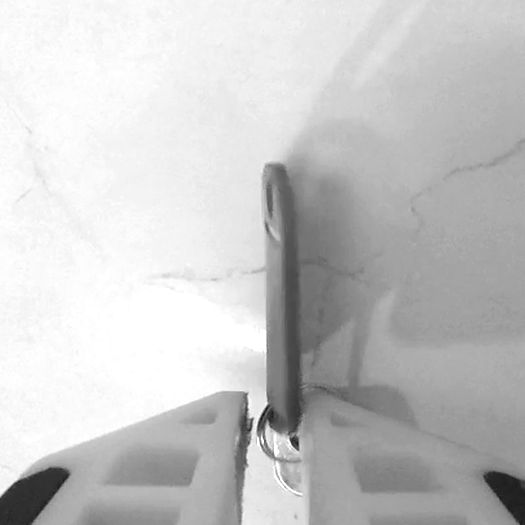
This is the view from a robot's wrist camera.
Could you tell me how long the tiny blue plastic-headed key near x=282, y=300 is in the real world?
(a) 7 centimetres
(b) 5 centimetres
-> b
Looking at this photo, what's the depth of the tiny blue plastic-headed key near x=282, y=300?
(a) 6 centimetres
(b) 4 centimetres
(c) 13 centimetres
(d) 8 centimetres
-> d
